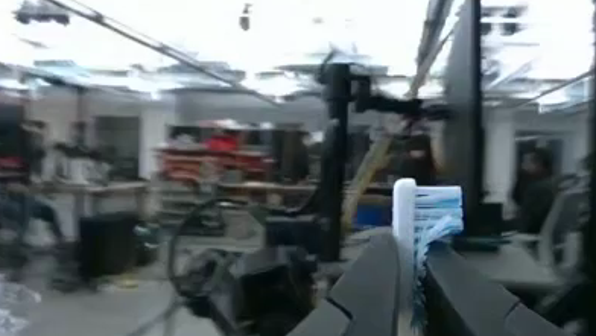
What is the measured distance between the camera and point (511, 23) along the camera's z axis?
4252mm

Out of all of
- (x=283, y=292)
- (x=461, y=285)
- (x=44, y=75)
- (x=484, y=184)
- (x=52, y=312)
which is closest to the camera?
(x=461, y=285)

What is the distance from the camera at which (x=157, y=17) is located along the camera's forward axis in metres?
4.80

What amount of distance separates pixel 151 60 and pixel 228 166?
51.32 inches

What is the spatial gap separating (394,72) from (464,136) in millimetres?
4107

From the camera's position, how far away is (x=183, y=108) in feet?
17.31

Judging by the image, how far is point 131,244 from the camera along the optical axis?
477.7cm

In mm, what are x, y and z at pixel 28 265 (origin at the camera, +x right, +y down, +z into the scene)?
(-2320, 847, 4575)

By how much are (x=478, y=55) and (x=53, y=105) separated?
506.1 cm

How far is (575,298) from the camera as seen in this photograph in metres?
0.46

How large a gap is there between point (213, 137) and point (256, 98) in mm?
601

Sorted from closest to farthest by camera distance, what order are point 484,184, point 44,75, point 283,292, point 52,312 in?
1. point 283,292
2. point 484,184
3. point 52,312
4. point 44,75

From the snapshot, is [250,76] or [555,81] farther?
[250,76]

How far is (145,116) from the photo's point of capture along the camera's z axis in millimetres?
5273

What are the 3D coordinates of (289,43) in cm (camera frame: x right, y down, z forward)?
(-6.9, -125.2, 501.4)

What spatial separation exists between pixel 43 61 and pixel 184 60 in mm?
1290

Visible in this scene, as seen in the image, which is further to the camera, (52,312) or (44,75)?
(44,75)

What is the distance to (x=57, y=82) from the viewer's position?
5128 millimetres

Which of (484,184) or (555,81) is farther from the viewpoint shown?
(555,81)

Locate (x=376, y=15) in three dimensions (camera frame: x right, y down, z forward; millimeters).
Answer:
(712, -1371, 4397)

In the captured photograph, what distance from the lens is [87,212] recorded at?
193.86 inches

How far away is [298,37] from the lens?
4.91 m

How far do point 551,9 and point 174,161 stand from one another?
12.901 ft
